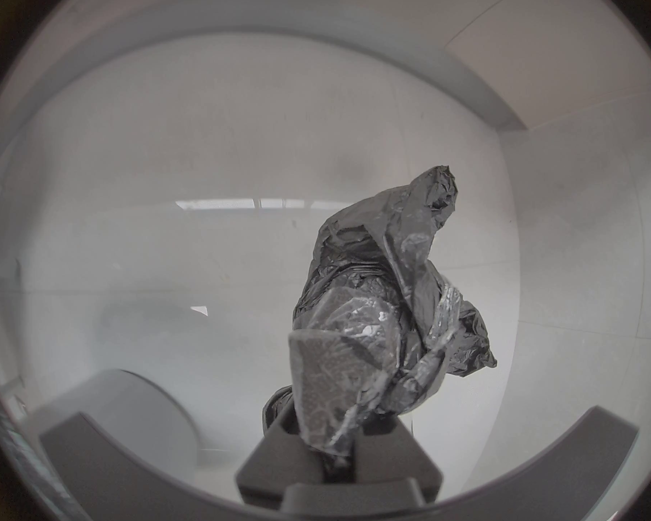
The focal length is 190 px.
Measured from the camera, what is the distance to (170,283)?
0.15 m

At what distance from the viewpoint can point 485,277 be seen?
0.32 metres

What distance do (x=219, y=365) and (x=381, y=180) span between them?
290mm

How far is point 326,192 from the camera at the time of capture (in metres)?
0.20

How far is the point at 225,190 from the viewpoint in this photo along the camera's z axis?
0.17 m

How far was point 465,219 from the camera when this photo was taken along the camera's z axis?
29.0 cm

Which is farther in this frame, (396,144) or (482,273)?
(482,273)

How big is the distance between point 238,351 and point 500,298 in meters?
0.55

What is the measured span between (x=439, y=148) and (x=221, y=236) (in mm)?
367

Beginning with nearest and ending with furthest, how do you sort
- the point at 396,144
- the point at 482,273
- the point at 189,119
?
the point at 189,119, the point at 396,144, the point at 482,273

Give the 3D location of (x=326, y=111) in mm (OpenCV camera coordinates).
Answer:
(-1, -191, 203)

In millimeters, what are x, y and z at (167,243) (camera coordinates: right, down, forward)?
(-155, -17, 151)

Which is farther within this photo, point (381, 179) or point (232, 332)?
point (381, 179)

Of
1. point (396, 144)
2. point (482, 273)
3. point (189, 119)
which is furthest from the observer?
point (482, 273)

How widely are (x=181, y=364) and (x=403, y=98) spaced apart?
494mm

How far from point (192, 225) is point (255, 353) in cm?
14.4

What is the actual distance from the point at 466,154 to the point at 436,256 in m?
0.25

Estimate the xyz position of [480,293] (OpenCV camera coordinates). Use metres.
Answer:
(0.320, 0.067, 0.310)

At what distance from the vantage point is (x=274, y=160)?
18.4cm

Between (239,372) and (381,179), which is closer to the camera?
(239,372)

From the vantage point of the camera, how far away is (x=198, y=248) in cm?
16.2

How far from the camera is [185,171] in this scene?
6.09 inches

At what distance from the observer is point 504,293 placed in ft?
1.16
